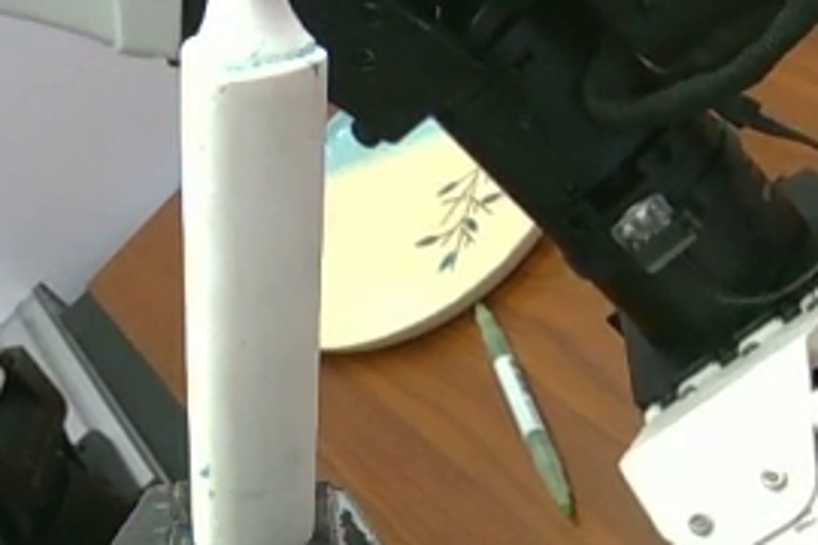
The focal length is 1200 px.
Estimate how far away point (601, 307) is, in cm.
53.1
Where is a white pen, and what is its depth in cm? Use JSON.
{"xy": [249, 322], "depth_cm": 10.9}
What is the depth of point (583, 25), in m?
0.302
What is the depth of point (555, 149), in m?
0.313
